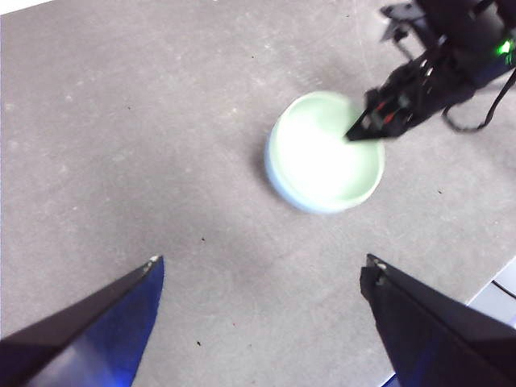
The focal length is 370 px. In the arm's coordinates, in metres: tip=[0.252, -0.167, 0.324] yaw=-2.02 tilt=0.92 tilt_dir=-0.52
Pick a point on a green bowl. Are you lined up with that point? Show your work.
Green bowl: at (323, 172)
Spot straight below the gripper: (240, 372)
Error right in the picture ≈ 0.100 m
Error up in the picture ≈ 0.226 m
Picture right, in the arm's axes = (cos(yaw), sin(yaw)) = (cos(-2.02), sin(-2.02)) = (-0.434, -0.901)
Picture up, in the arm's axes = (-sin(yaw), cos(yaw)) = (0.901, -0.434)
Move = error right * picture right + error up * picture up = 0.100 * (-0.434, -0.901) + 0.226 * (0.901, -0.434) = (0.160, -0.188) m
Target = tip + move = (0.252, -0.167) + (0.160, -0.188) = (0.412, -0.355) m
Distance to move = sqrt(0.160^2 + (-0.188)^2) = 0.247 m
Lined up (within 0.02 m)? 0.247 >= 0.02, so no
